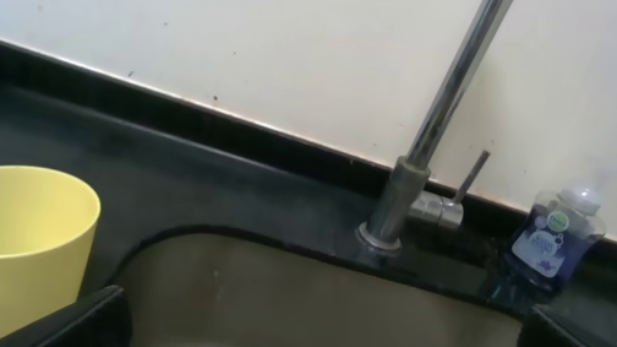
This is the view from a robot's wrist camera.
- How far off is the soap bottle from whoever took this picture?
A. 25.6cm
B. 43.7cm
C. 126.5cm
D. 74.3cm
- B. 43.7cm
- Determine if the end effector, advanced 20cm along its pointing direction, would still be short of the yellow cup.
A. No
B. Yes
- A. No
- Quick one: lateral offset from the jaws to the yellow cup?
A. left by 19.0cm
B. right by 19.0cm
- A. left by 19.0cm
